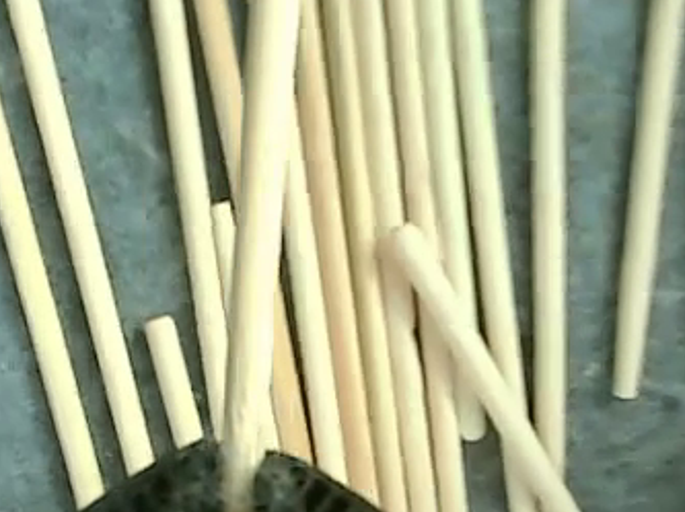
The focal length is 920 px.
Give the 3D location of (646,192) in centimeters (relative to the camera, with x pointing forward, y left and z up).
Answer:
(18.3, -5.9, 1.2)

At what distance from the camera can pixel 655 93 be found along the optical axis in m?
0.18

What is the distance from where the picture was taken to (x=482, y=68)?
176 millimetres

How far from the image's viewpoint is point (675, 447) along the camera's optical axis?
0.19 meters

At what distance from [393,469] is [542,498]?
3.0 centimetres

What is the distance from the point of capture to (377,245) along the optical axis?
17.8 cm

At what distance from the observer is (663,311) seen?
19.0cm

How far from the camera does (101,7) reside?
0.560 ft

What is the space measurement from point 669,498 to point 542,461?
0.03 metres

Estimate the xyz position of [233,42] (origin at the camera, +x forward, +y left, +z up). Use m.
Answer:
(0.172, 0.020, 0.039)

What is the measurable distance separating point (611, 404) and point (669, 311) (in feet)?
0.07

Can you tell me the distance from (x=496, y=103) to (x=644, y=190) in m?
0.03

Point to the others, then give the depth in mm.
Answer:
(398, 107), 176 mm

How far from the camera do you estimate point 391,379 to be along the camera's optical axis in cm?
18.1

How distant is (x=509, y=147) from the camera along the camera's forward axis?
0.18m
